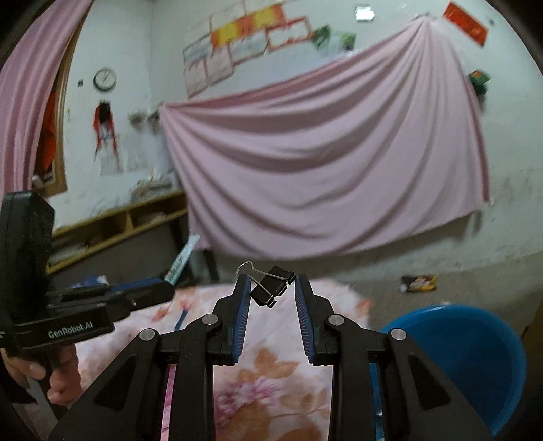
If you stretched a string from pixel (151, 228) straight to pixel (380, 159), how long would it be? I need it in m.
Answer:
1.241
Who's farther from the camera here, pixel (151, 228) or pixel (195, 322)?
Answer:
pixel (151, 228)
How far off is pixel (380, 159) from whoever took this picture? I need it in m.
Answer:
0.847
